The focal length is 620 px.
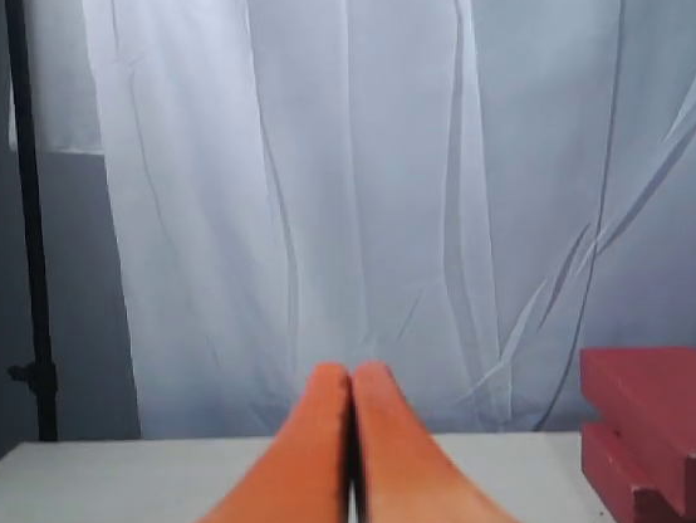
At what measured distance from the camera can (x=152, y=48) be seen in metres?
0.684

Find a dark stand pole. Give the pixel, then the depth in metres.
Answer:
(30,211), 0.732 metres

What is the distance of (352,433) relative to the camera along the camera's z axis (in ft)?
0.316

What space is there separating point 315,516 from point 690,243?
0.733 meters

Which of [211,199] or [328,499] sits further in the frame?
[211,199]

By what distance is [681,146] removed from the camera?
674 mm

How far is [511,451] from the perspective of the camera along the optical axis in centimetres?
66.4

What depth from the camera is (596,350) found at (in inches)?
26.38

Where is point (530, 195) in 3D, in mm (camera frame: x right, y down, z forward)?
(203, -74, 690)

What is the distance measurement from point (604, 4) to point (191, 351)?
0.601 metres

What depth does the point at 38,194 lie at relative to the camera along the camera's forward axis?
0.741 metres

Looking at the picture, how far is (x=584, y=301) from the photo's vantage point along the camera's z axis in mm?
711

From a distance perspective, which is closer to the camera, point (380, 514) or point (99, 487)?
point (380, 514)

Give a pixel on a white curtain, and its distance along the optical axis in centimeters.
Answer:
[421,186], 69.4 centimeters

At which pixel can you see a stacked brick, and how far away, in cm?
(672, 409), 52.1 cm

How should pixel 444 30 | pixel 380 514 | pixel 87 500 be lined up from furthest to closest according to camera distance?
pixel 444 30, pixel 87 500, pixel 380 514

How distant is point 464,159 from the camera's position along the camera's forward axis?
27.00 inches

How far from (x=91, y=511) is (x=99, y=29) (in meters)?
0.501

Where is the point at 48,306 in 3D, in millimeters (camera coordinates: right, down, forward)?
(-371, 55, 770)

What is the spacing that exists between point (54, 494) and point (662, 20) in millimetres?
781
